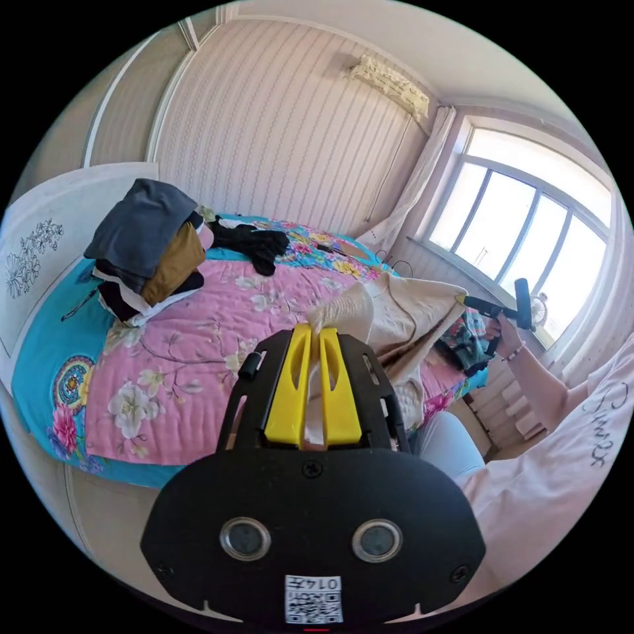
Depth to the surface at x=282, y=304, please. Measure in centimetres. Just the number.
82.3
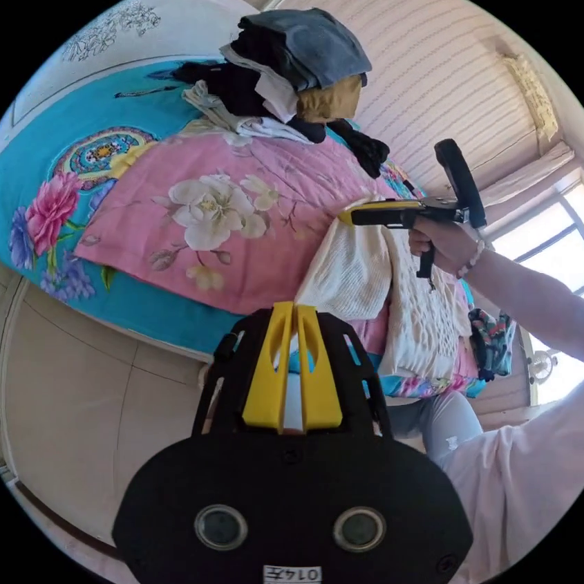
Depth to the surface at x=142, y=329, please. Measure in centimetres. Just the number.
23.0
